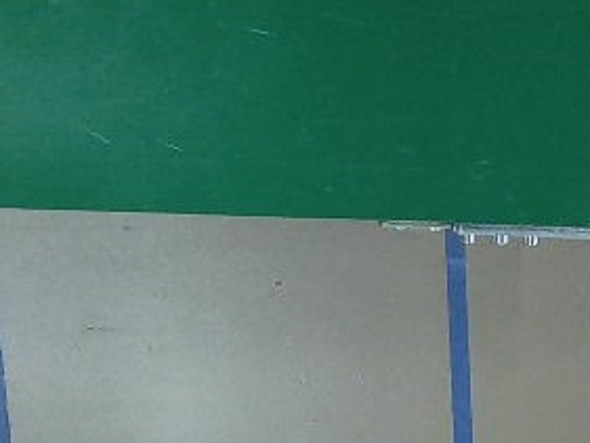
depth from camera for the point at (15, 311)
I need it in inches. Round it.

about 21 inches

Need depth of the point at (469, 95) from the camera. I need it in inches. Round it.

about 16 inches

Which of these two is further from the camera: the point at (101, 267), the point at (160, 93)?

the point at (101, 267)

